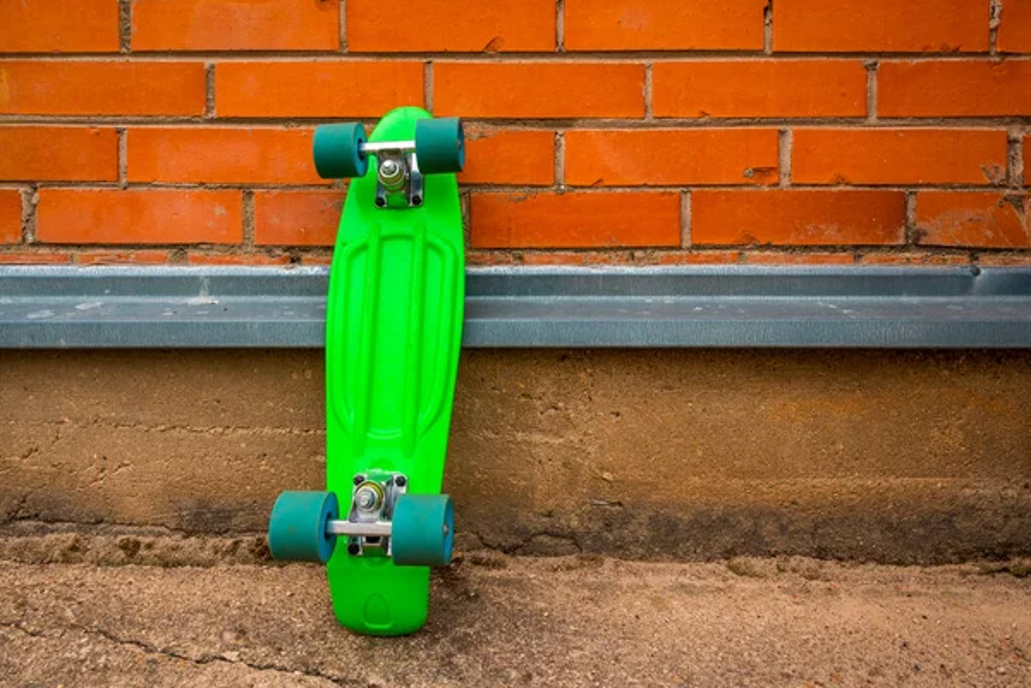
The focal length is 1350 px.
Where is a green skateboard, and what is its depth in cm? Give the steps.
Position in the image: (387, 375)
Endpoints: (372, 633), (402, 112)
Size in the image = √((402 - 372)² + (633 - 112)²) = 522 px
True size ≈ 55.1 cm
Distance = focal length × true size / size in the image = 1350 × 55.1 / 522 = 142.5 cm
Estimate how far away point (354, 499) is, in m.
1.369
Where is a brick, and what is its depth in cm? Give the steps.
Position in the image: (798, 217)
Endpoints: (691, 217), (904, 217)
Size in the image = 904 - 691 = 213 px
True size ≈ 24.2 cm
Distance = focal length × true size / size in the image = 1350 × 24.2 / 213 = 153.4 cm
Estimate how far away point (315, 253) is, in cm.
155.7
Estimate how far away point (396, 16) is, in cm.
151.9
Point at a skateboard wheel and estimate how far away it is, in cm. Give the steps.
Position in the image: (303, 527)
Endpoints: (286, 558), (322, 492)
Size in the image = √((322 - 286)² + (558 - 492)²) = 75 px
True size ≈ 7.1 cm
Distance = focal length × true size / size in the image = 1350 × 7.1 / 75 = 127.8 cm
